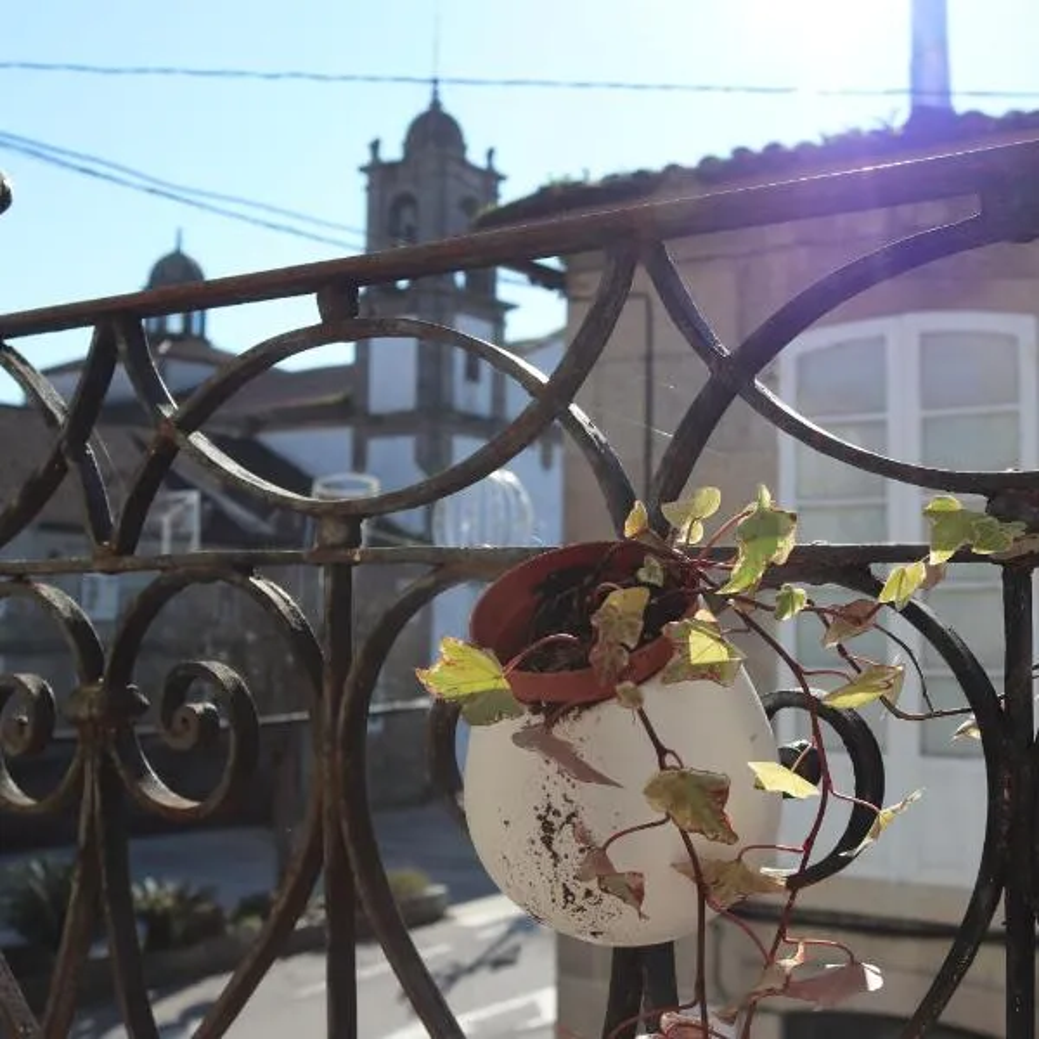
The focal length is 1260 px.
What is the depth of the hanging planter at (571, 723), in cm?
75.6
